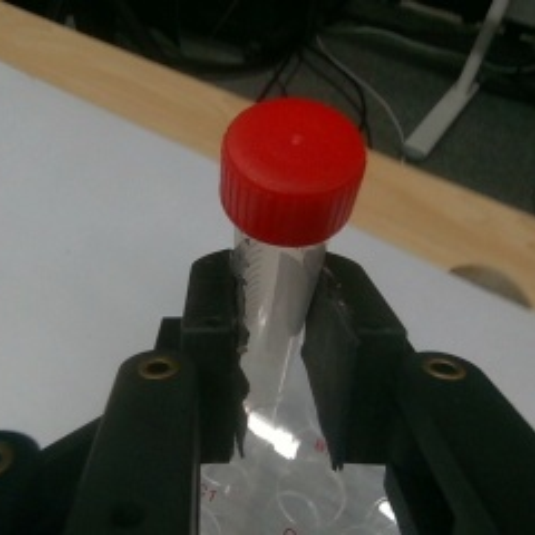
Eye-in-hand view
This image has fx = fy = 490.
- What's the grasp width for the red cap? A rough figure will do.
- 16 mm
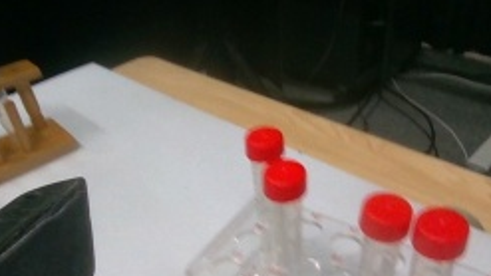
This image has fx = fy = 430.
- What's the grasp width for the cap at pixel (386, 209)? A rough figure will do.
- 18 mm
